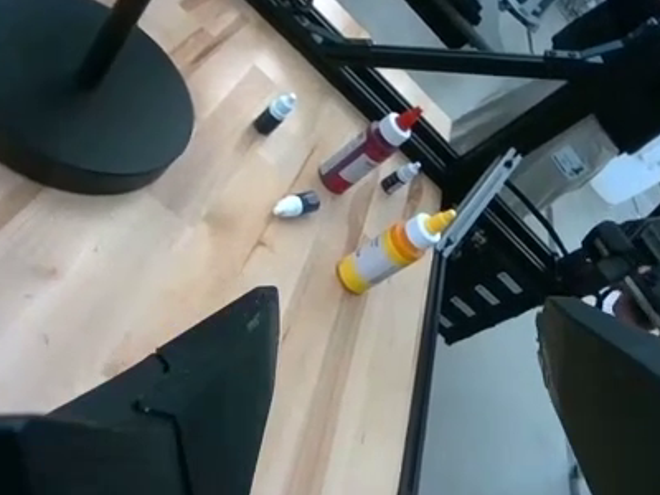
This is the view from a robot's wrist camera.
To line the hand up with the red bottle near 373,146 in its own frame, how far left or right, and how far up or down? Left: 0.5 cm, down: 4.7 cm
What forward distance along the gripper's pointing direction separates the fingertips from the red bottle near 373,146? 38.0 cm
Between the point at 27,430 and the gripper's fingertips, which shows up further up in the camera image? The gripper's fingertips
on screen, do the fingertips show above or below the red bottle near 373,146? Below
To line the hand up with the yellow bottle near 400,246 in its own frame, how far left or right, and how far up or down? Right: 1.6 cm, down: 11.2 cm
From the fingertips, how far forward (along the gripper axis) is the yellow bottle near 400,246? 30.1 cm
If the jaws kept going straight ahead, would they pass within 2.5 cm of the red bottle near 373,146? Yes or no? No
